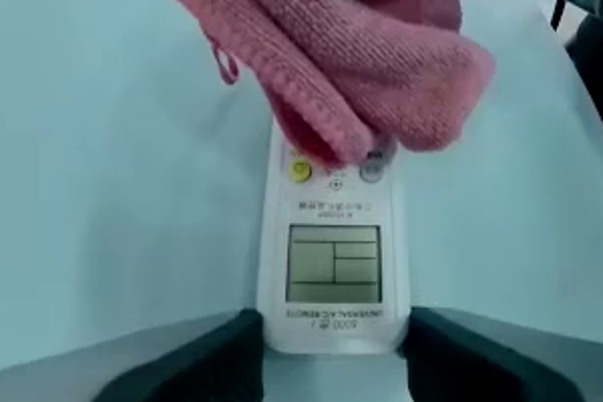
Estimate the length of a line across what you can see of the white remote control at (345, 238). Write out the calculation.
Actual span ≈ 3.7 cm
Opposite edges: (262, 238), (405, 238)
Apparent span = 405 − 262 = 143 px
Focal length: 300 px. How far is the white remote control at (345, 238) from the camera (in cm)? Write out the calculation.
Depth = focal length × actual span / apparent span = 300 × 3.7 / 143 = 7.8 cm
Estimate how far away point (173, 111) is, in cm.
13.1
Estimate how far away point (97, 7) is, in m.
0.16
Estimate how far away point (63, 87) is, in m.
0.13
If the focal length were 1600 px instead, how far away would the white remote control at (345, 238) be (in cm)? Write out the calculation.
Depth = focal length × actual span / apparent span = 1600 × 3.7 / 143 = 41.4 cm
